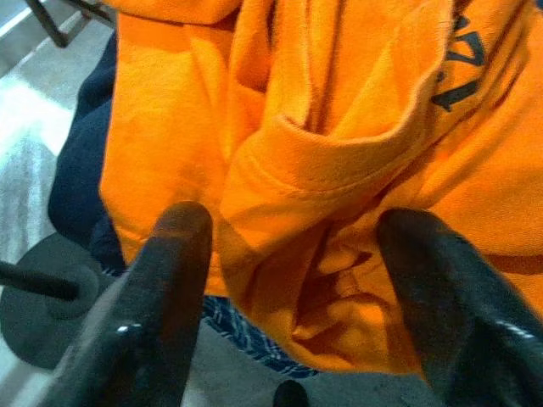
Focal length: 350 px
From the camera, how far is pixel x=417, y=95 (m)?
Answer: Approx. 0.078 m.
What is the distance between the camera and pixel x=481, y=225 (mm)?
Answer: Approx. 97 mm.
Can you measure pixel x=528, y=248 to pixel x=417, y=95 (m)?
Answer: Approx. 0.055 m.
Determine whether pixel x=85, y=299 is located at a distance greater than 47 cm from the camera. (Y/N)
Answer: Y.
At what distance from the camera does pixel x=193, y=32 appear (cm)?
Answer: Approx. 11.1 cm.
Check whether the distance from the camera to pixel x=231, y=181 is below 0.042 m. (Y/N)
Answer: N.
